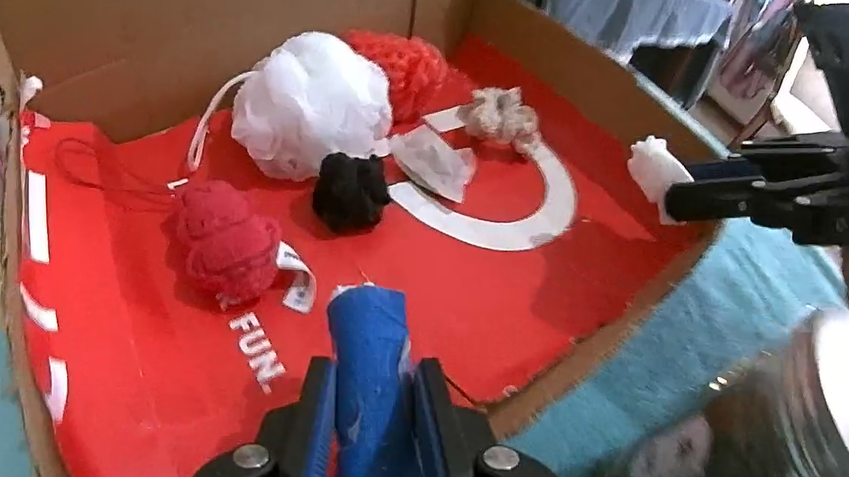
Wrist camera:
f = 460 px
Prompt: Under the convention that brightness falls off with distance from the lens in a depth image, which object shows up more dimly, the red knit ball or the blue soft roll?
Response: the red knit ball

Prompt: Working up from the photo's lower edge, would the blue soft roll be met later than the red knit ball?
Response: no

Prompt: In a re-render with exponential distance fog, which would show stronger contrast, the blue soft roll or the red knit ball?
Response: the blue soft roll

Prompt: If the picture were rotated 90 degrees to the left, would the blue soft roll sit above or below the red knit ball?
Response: above

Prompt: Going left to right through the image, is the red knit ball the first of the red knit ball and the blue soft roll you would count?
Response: yes

